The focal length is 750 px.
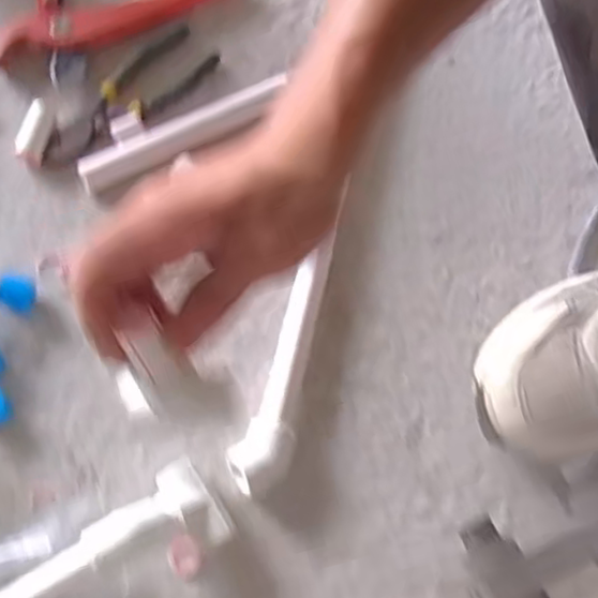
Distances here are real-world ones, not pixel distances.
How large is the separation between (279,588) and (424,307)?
22.2 cm

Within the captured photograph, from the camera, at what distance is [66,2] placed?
605mm

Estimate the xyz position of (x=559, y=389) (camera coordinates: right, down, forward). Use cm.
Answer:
(16.3, 5.7, 47.5)

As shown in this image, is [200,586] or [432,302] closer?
[200,586]

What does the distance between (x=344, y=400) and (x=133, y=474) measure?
0.491 feet

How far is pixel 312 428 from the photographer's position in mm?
501

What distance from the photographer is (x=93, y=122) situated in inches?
22.71

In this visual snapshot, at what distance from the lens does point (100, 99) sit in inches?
23.04

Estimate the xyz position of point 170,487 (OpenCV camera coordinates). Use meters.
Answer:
(-0.079, 0.116, 0.454)

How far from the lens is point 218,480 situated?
490mm

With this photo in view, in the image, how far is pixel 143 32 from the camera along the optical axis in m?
0.610

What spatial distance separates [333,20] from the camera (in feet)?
1.231

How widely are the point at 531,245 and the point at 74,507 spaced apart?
0.378 metres

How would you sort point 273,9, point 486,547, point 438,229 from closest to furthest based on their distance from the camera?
point 486,547
point 438,229
point 273,9

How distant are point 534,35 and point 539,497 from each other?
38.6cm

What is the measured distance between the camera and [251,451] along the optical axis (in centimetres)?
47.0

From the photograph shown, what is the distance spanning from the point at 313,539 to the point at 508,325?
0.197 meters

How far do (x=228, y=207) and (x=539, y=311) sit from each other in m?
0.278

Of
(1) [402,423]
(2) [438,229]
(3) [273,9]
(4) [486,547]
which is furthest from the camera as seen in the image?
(3) [273,9]

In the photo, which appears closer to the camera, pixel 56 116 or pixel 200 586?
pixel 200 586

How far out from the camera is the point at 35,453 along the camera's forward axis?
0.490 meters

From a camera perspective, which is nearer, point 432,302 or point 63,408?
point 63,408

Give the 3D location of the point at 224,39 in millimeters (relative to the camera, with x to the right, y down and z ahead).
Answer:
(-61, -211, 618)
